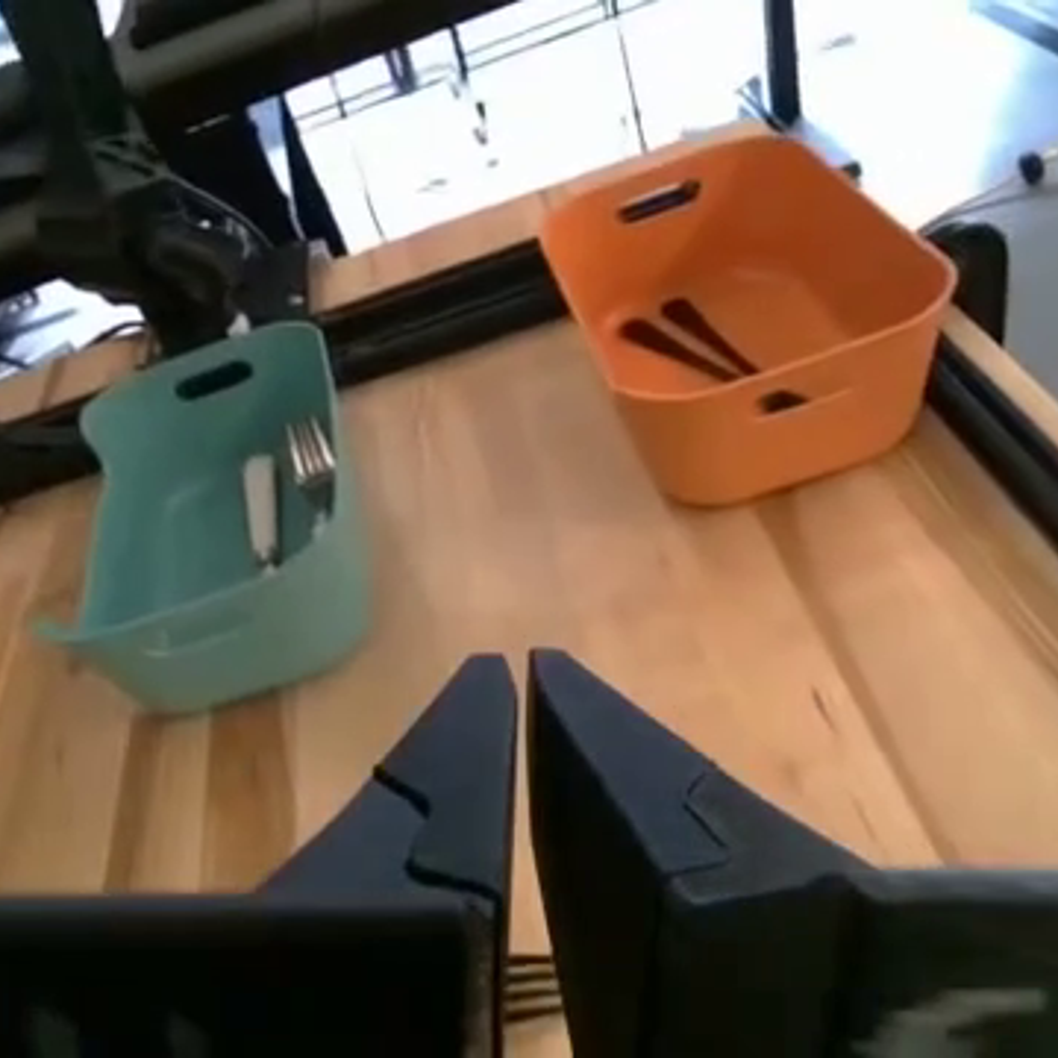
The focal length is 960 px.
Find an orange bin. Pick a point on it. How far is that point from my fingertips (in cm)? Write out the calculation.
Where the fingertips would meet: at (519, 691), depth ≈ 10.9 cm
Orange bin: at (756, 295), depth ≈ 53.7 cm
Forward = object depth - fingertip depth = 53.7 - 10.9 = 42.8 cm
Right of the fingertips ≈ 17.5 cm
Down from the fingertips ≈ -15.0 cm
Straight-line distance = sqrt(forward^2 + right^2 + down^2) = sqrt(42.8^2 + 17.5^2 + (-15.0)^2) = 48.6 cm
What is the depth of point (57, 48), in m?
0.492
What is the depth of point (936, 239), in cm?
46.3
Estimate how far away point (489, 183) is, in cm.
262.1
